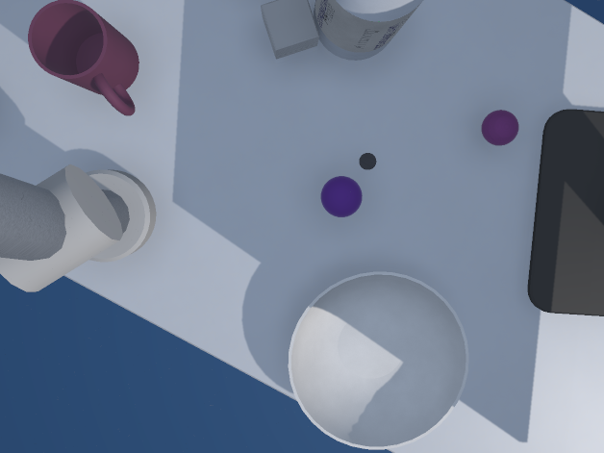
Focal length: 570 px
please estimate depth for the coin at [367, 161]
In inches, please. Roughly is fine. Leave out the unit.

24

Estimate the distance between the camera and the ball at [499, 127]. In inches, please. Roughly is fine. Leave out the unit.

22

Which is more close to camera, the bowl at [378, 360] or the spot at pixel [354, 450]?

bowl at [378, 360]

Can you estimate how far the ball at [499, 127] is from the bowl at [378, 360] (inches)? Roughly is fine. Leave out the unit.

11

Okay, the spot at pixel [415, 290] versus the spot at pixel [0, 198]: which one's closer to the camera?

spot at pixel [0, 198]

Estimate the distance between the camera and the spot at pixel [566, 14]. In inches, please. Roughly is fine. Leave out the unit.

23

